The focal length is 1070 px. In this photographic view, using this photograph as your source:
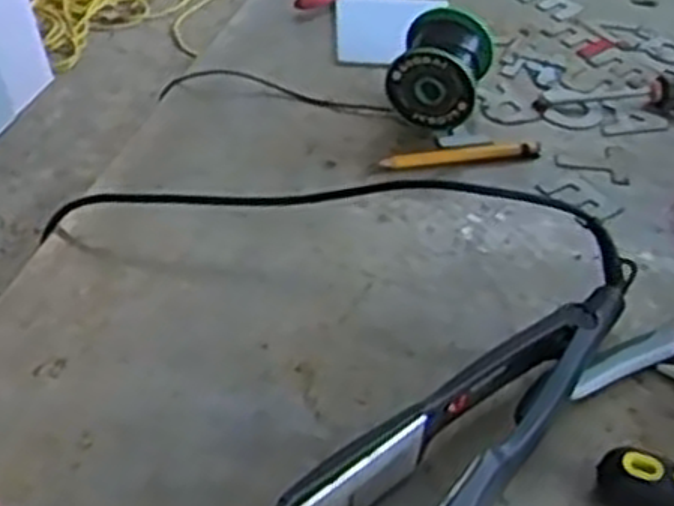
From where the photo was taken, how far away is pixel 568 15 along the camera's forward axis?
0.99 meters

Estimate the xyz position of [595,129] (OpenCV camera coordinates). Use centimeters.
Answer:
(20.7, -9.9, 85.4)

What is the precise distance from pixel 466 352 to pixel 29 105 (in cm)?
159.8

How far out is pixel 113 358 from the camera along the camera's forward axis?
0.64 metres

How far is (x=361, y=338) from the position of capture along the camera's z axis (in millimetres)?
666

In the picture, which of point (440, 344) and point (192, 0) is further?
point (192, 0)

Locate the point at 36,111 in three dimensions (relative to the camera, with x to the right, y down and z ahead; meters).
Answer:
(-0.575, -0.270, 2.048)

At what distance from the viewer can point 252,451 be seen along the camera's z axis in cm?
59.7

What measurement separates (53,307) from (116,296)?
39 mm

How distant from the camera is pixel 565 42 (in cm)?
94.7

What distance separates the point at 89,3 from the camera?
2.36 metres

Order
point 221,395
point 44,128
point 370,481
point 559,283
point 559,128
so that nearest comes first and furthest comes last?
1. point 370,481
2. point 221,395
3. point 559,283
4. point 559,128
5. point 44,128

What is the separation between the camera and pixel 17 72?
2007 mm

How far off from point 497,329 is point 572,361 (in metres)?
0.07

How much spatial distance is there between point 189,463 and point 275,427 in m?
0.05

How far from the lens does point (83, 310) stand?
26.29 inches

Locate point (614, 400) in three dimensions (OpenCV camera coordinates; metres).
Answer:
(0.169, 0.089, 0.649)

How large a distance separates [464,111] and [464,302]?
181mm

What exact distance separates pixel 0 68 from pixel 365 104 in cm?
129.9

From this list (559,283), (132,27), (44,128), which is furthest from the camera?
(132,27)

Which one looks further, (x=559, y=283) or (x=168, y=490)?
(x=559, y=283)

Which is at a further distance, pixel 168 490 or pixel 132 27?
pixel 132 27

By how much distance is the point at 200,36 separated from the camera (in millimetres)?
2368
